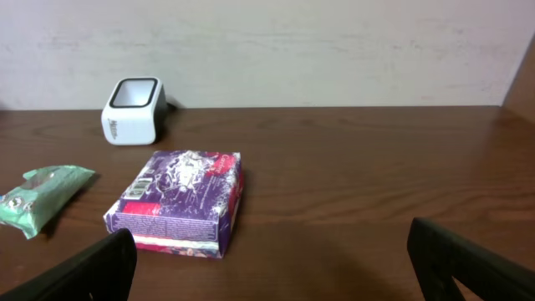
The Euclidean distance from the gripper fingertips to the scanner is 0.425 meters.
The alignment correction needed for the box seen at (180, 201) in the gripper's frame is 0.084 meters left and 0.086 meters down.
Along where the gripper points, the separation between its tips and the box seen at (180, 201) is 0.150 meters.
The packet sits 0.324 meters from the gripper's fingertips.
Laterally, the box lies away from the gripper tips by 0.084 meters left.
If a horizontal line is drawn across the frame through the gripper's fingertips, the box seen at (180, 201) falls above it.
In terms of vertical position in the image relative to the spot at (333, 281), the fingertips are further up.
